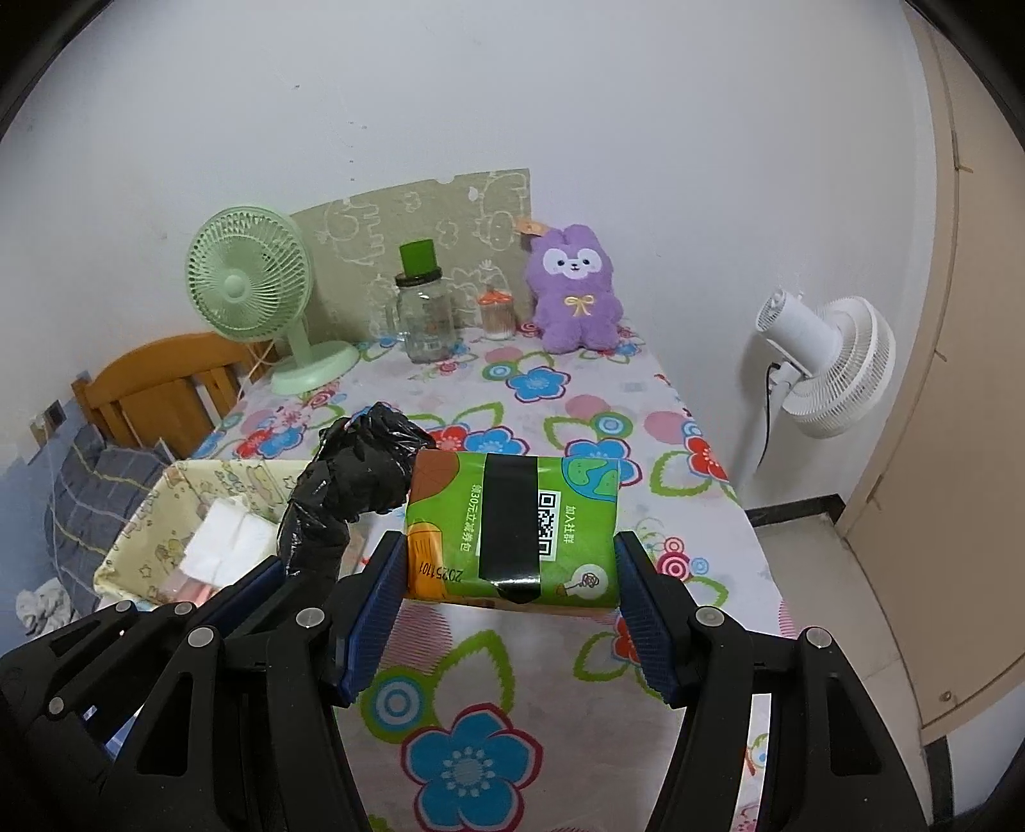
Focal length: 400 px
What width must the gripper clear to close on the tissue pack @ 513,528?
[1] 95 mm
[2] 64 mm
2
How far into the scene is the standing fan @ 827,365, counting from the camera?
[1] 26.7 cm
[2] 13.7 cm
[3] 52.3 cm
3
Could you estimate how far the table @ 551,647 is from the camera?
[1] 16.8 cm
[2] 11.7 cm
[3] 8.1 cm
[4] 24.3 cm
4
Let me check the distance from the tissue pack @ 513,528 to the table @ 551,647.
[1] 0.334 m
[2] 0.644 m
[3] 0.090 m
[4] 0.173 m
4
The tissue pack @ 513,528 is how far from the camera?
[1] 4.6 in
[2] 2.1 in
1
